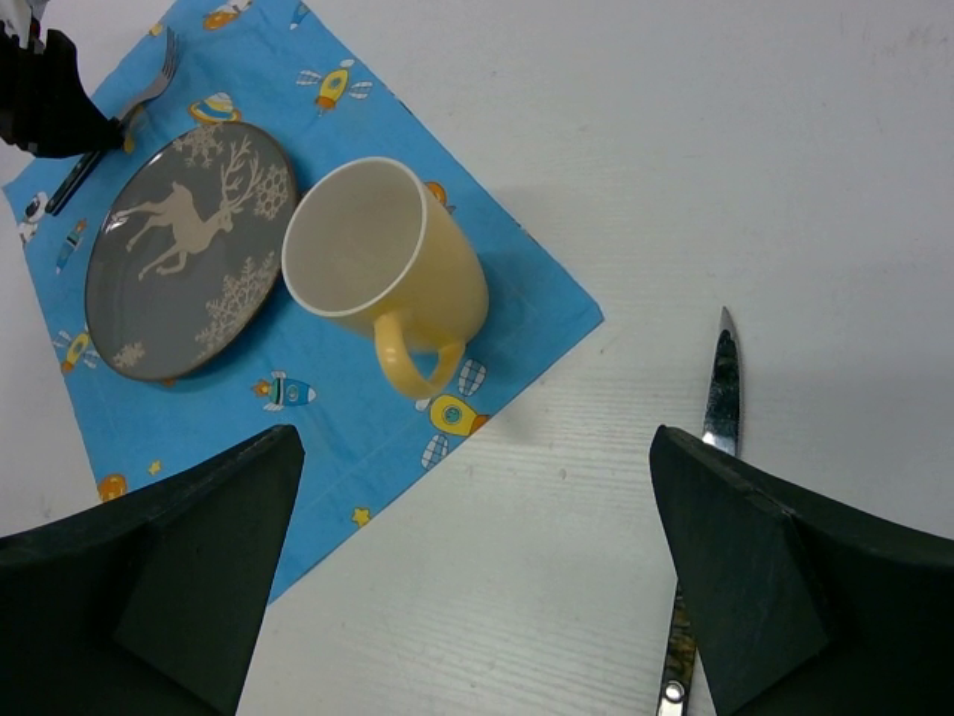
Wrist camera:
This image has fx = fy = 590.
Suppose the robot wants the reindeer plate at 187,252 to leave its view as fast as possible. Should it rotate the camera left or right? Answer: Right
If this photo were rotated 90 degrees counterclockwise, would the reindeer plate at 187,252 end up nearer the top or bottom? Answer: Bottom
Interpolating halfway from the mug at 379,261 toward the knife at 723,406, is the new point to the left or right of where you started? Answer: Right
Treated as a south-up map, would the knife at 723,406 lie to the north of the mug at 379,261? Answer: Yes
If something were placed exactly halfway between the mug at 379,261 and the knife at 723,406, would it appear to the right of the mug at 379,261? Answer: Yes
